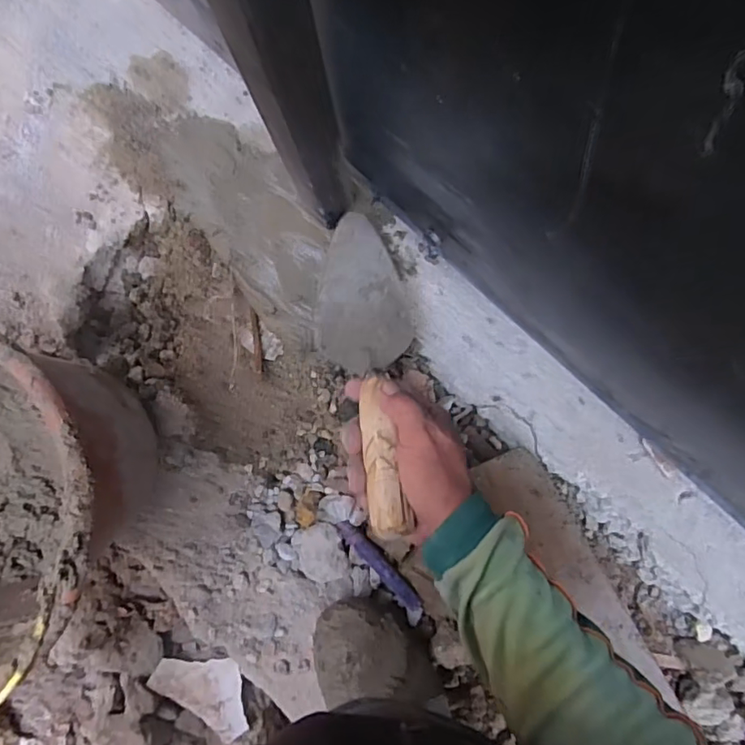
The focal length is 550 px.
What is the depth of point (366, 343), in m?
0.441
